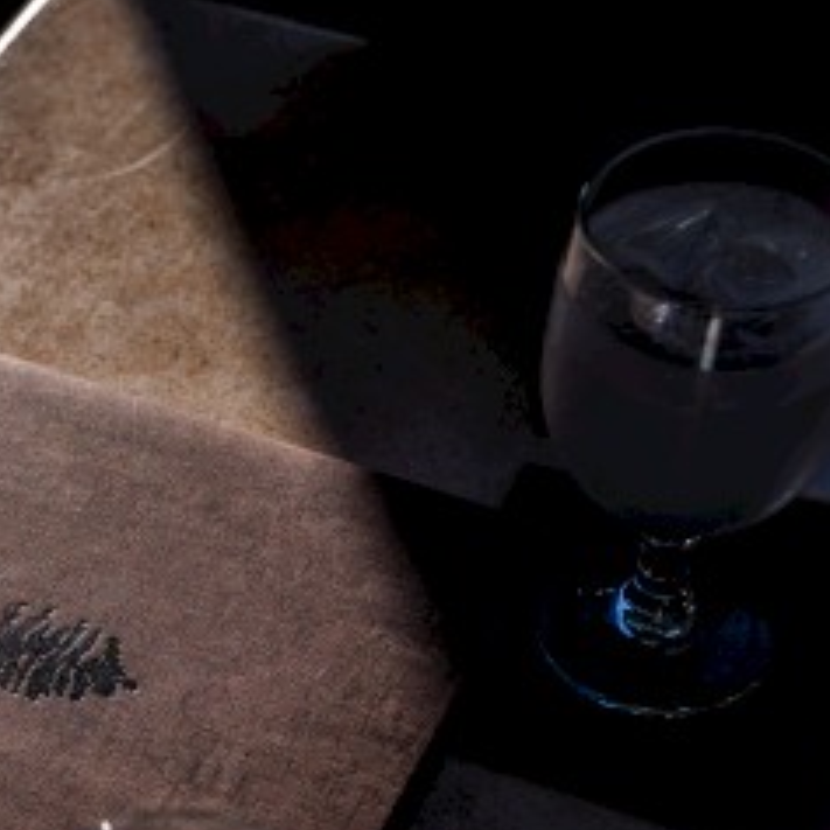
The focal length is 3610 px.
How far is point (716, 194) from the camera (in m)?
0.92
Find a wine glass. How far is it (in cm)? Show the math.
Pixel: (702, 386)
Endpoints: (639, 709), (751, 134)
Size in the image = √((751 − 639)² + (709 − 134)²) = 586 px
Actual size ≈ 14.3 cm
Depth = focal length × actual size / size in the image = 3610 × 14.3 / 586 = 88.1 cm
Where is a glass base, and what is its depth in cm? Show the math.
Pixel: (646, 663)
Endpoints: (541, 642), (765, 670)
Size in the image = √((765 − 541)² + (670 − 642)²) = 226 px
Actual size ≈ 5.8 cm
Depth = focal length × actual size / size in the image = 3610 × 5.8 / 226 = 92.6 cm
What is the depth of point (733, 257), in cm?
91.3
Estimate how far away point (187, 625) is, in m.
0.92
